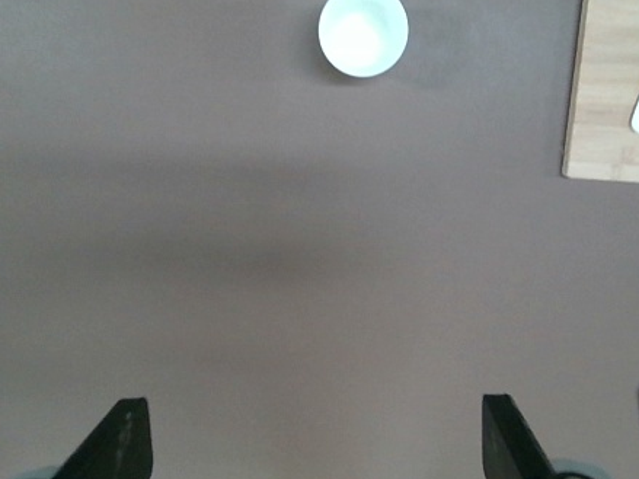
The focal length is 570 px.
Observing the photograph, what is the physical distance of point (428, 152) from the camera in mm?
560

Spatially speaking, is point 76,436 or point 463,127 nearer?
point 463,127

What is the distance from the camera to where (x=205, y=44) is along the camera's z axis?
0.555 m

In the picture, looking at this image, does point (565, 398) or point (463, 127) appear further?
point (565, 398)

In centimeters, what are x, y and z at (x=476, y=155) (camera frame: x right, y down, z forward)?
(15.9, -8.5, 55.6)

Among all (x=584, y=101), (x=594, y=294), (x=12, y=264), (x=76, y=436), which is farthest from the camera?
(x=76, y=436)

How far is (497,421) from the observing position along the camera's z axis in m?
0.134

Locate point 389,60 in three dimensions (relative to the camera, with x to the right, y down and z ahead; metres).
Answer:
(0.060, -0.155, 0.476)

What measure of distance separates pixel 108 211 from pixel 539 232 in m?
0.452

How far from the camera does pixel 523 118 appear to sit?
0.542 meters

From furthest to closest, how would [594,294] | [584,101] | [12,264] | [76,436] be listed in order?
[76,436] → [12,264] → [594,294] → [584,101]

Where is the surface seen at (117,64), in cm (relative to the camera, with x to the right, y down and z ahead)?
(-20.4, -17.7, 56.8)

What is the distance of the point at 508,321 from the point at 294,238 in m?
0.244

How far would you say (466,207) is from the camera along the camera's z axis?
57.1 centimetres

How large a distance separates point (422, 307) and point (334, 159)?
184 mm

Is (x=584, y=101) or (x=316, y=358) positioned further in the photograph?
(x=316, y=358)

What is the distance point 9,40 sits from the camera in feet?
1.878

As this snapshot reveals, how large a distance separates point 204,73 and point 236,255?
19.1cm

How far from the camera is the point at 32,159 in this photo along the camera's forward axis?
602mm

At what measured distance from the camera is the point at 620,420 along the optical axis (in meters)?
0.614

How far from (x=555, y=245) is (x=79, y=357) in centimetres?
53.4

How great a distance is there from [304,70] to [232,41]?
78mm

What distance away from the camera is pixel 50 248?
62.6 cm
